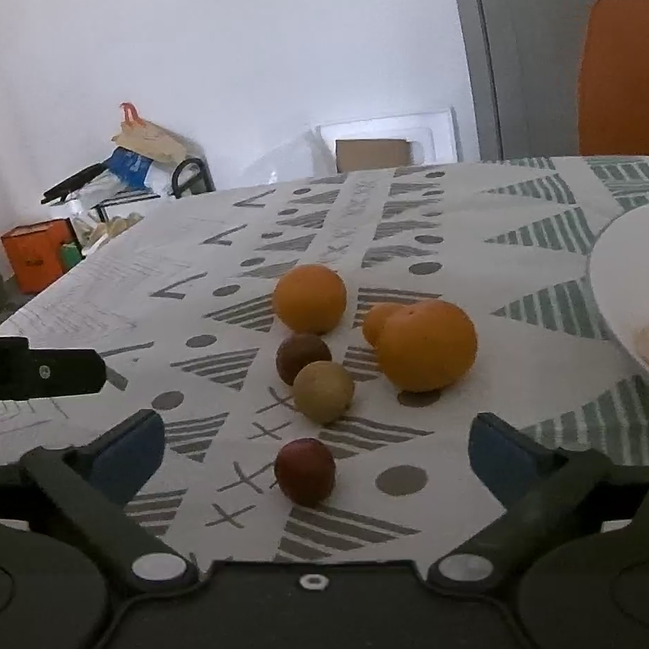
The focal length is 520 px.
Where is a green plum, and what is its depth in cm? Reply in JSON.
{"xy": [324, 391], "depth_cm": 20.7}
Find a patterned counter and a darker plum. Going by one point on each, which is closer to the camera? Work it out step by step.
Patterned counter: pixel (439, 208), depth ≈ 37.1 cm
Darker plum: pixel (303, 359), depth ≈ 22.7 cm
Depths: 22.7 < 37.1
Answer: darker plum
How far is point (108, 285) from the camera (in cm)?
39.7
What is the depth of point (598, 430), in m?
0.169
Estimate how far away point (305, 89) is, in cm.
163.3
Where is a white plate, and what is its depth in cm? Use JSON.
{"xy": [642, 243], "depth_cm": 22.3}
